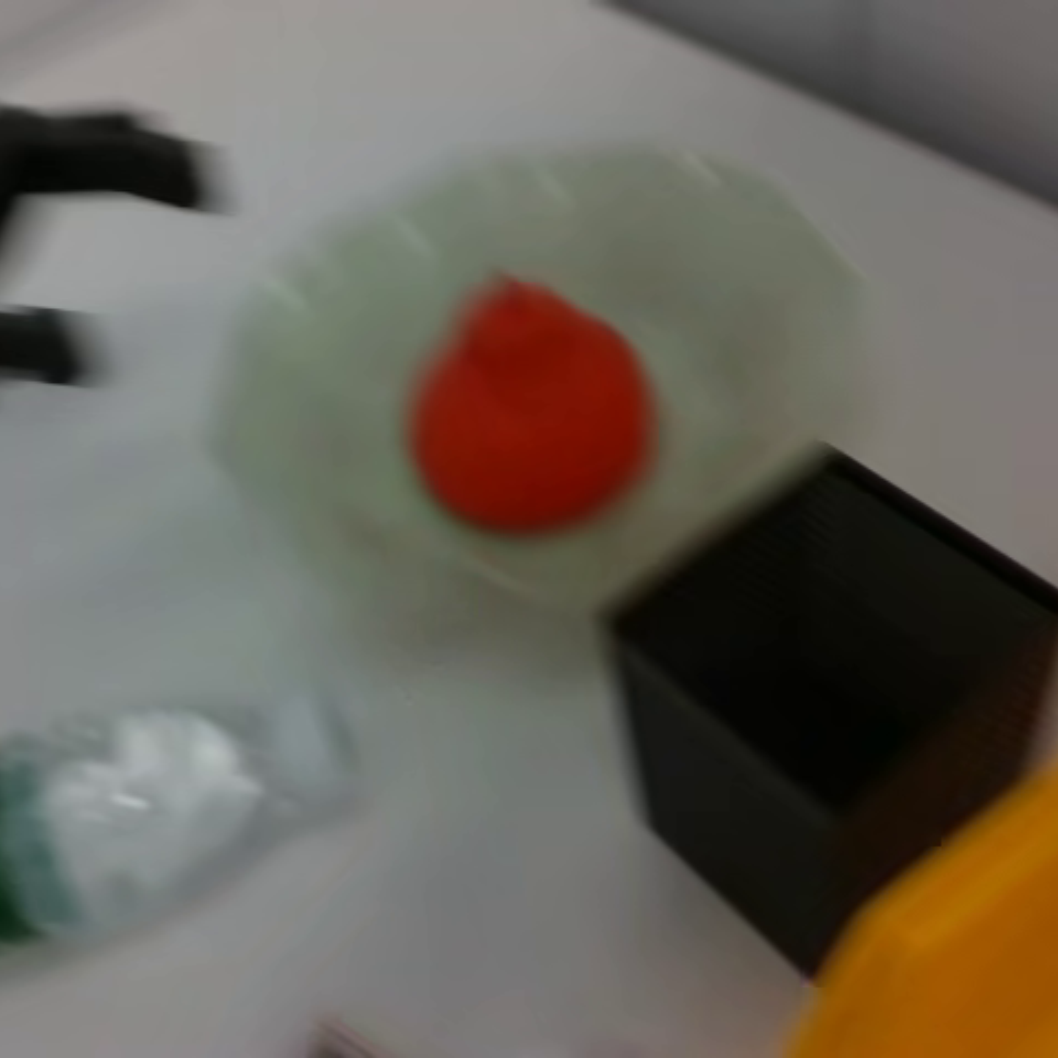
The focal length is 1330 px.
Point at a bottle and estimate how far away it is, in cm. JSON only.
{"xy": [80, 827], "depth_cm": 39.6}
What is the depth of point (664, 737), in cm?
32.7
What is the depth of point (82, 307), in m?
0.66
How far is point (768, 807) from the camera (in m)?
0.30
